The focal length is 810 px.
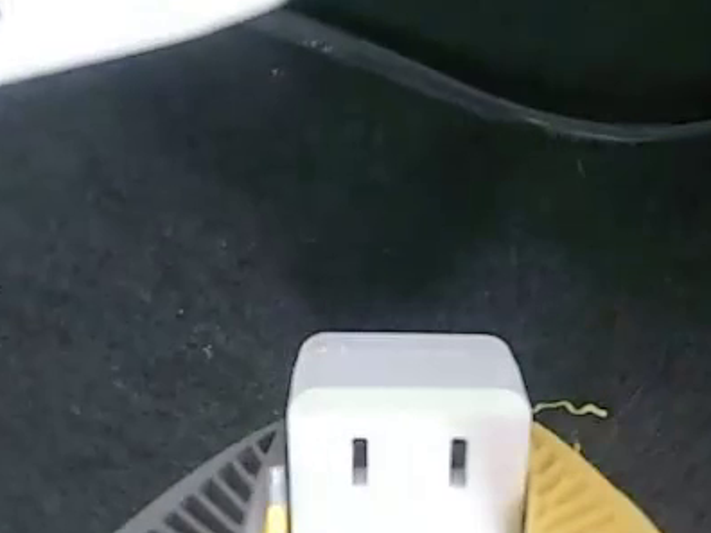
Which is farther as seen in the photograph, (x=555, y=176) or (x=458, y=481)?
(x=555, y=176)

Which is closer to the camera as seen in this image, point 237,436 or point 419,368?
point 419,368

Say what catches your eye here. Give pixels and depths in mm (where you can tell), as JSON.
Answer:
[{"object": "black cord", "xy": [568, 126]}, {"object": "white outlet block", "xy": [401, 510], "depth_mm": 116}, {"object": "black worktop", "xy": [81, 295], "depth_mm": 143}]

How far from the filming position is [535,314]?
0.15m

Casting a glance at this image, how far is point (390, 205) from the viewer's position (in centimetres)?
14.1

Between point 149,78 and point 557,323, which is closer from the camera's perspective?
point 149,78

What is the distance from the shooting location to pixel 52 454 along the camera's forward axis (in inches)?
6.25

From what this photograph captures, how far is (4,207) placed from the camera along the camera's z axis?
13.5 cm

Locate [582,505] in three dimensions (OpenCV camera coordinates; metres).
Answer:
(0.031, 0.033, 0.110)

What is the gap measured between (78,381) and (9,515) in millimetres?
37

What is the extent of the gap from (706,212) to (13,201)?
0.12m

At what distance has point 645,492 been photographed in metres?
0.18

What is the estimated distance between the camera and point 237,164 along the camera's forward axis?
0.14 m

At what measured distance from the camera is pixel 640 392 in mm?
164

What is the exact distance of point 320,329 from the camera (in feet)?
0.49

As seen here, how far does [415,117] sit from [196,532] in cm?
7.3

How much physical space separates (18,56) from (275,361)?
0.235ft

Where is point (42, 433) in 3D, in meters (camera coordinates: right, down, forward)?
(-0.060, 0.032, 0.156)
